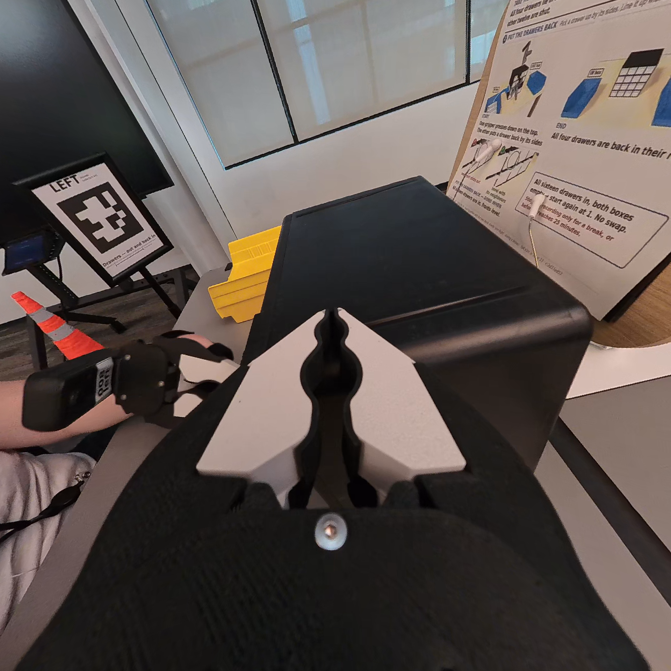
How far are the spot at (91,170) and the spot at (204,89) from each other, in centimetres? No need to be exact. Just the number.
215
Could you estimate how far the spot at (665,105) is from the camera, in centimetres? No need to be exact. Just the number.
16
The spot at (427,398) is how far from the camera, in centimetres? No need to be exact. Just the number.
8
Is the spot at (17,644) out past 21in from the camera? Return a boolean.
False
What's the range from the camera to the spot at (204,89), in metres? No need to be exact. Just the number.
2.27
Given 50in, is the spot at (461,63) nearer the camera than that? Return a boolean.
False
